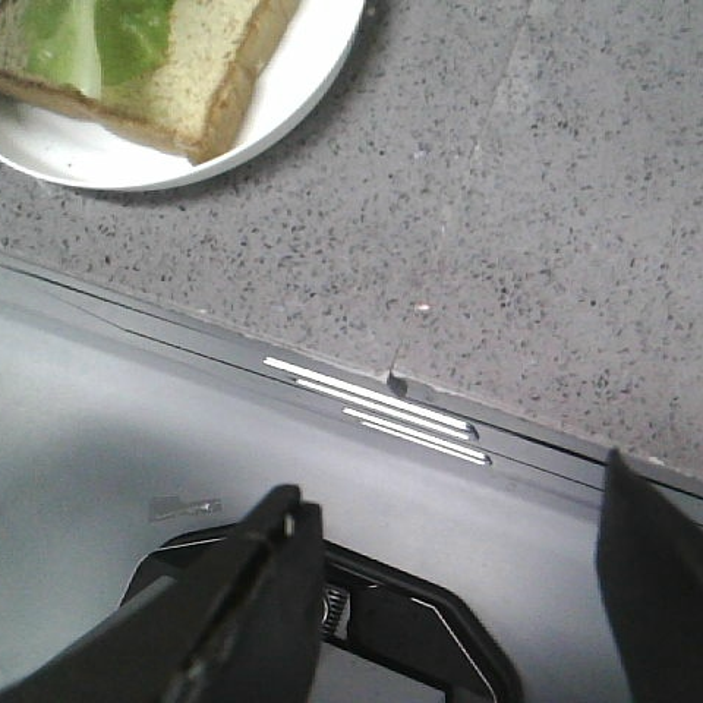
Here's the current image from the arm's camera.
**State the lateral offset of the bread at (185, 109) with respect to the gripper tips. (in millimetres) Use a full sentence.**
Centering the tool tip on the bread at (185, 109) calls for a sideways translation of 99mm to the left.

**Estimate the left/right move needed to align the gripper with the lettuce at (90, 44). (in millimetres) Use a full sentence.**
Compared with the fingertips, the lettuce at (90, 44) sits off to the side by 127mm to the left.

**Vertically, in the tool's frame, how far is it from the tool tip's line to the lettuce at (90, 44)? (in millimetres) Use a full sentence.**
Seen from the wrist camera, the lettuce at (90, 44) sits off the gripper axis vertically, at 76mm up.

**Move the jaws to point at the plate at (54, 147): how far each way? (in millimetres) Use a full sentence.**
Lining up the fingers on the plate at (54, 147) means moving them 160mm to the left and 39mm up.

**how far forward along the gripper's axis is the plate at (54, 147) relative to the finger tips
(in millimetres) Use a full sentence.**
The forward distance from the fingertips along the approach axis to the plate at (54, 147) is 200mm.

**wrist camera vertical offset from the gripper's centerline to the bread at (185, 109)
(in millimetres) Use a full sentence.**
Viewed through the wrist-mounted camera, the bread at (185, 109) is displaced vertically from the gripper's boresight by 55mm up.

